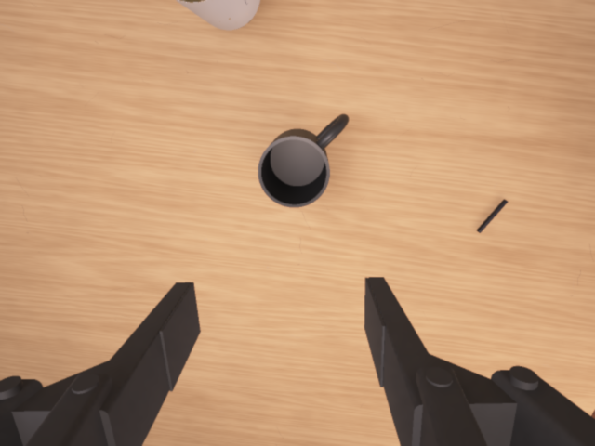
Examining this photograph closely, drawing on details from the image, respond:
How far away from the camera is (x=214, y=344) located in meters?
0.491

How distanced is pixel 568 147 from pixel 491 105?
0.320 ft

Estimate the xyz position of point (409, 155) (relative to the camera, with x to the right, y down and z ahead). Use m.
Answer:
(0.123, -0.074, 0.397)

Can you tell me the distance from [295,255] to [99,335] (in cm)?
29.5

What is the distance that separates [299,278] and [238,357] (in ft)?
0.488

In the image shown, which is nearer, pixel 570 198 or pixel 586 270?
pixel 570 198

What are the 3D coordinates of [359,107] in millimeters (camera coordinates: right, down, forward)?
(65, -122, 383)

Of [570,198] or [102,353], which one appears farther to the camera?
[102,353]

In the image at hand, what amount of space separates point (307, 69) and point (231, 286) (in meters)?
0.271

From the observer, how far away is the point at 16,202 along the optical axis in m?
0.435

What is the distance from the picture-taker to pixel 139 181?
16.53 inches

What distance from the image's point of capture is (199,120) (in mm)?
394

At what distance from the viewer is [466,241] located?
0.427 meters

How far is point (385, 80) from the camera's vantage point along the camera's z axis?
0.373 m

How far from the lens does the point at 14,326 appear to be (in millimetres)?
496

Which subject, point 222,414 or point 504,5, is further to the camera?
point 222,414

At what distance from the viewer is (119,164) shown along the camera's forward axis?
414 mm
